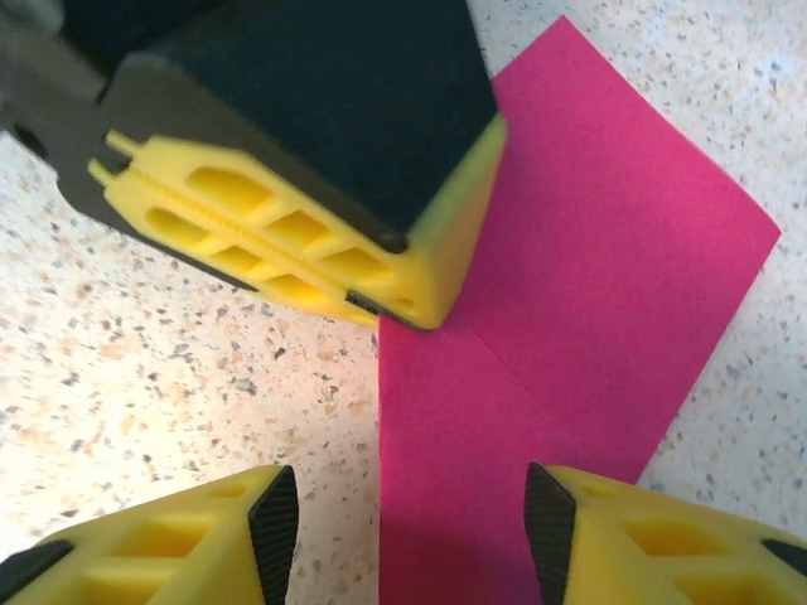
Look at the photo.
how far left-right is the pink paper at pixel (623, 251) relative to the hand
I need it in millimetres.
right by 65
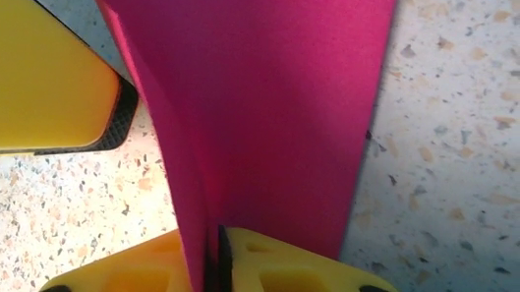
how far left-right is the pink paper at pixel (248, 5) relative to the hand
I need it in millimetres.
right by 10
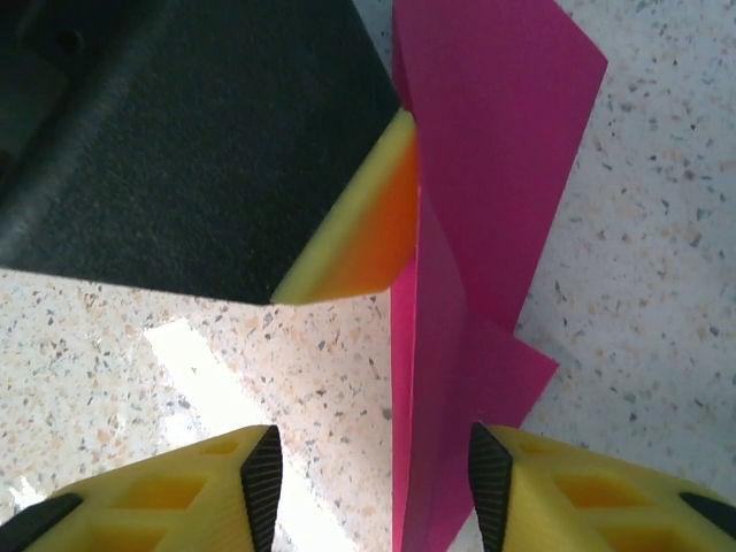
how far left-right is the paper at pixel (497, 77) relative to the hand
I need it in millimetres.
right by 39
